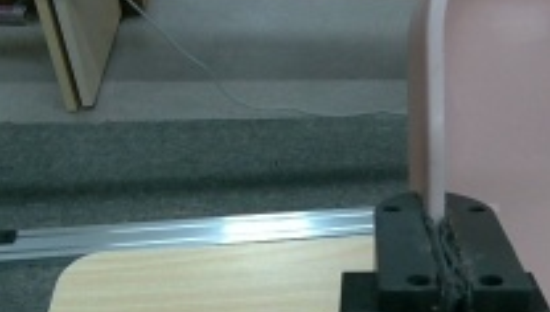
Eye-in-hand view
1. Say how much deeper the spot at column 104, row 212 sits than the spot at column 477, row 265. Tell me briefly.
1.26m more distance.
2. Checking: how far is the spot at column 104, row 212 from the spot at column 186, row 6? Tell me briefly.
roughly 1.05m
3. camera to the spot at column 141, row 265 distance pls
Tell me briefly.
0.38m, roughly.
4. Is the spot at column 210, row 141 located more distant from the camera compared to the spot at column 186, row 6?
nope
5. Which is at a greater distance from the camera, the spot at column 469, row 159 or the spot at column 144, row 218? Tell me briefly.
The spot at column 144, row 218, by depth.
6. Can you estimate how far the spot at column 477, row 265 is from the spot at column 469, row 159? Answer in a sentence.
My estimate is 0.08m.
